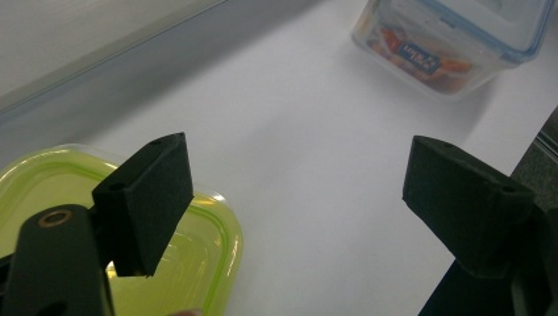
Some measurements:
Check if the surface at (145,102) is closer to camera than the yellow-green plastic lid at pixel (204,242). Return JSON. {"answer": false}
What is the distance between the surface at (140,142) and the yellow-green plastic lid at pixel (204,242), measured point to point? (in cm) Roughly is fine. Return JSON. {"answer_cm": 8}
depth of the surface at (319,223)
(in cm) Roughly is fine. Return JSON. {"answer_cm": 19}
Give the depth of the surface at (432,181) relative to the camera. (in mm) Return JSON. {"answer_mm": 90}
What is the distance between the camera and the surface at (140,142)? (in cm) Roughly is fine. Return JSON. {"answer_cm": 19}
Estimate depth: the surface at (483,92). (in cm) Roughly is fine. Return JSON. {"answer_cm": 27}
